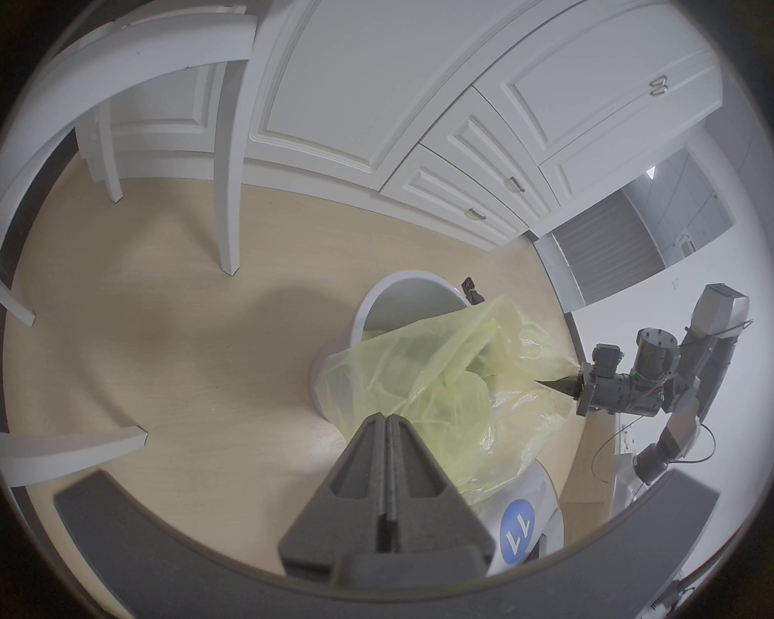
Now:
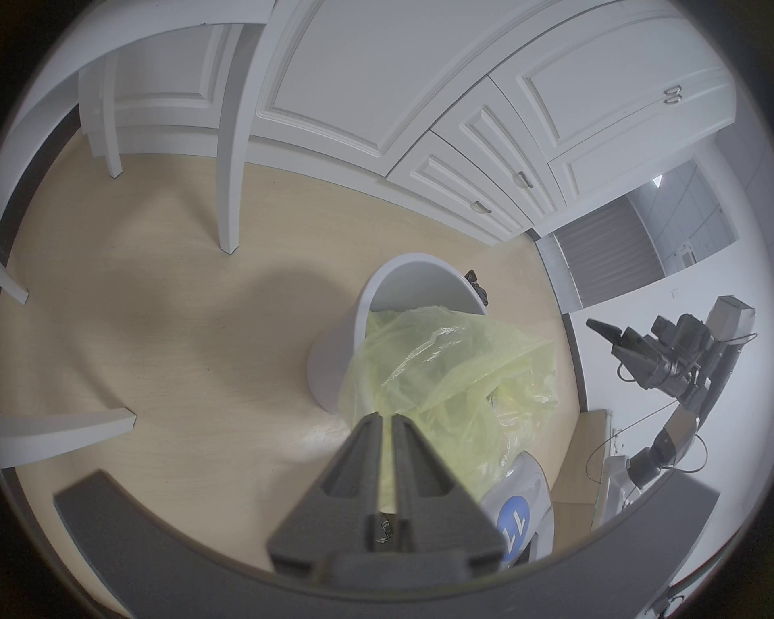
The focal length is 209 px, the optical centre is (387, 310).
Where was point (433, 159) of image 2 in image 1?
[424, 171]
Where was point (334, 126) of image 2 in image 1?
[326, 146]
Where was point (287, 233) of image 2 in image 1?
[286, 252]
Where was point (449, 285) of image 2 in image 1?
[442, 298]
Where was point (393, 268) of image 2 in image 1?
[385, 287]
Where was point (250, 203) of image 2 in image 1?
[249, 224]
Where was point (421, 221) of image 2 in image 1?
[417, 232]
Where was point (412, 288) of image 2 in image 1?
[407, 302]
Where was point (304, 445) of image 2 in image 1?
[310, 457]
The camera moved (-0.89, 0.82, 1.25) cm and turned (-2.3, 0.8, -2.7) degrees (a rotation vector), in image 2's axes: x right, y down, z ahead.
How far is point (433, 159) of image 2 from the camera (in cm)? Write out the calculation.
Match in image 1: (424, 171)
Lens distortion: too large to triangulate
Estimated depth ≈ 47.7 cm
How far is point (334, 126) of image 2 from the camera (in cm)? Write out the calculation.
Match in image 1: (326, 146)
Lens distortion: too large to triangulate
Estimated depth ≈ 35.3 cm
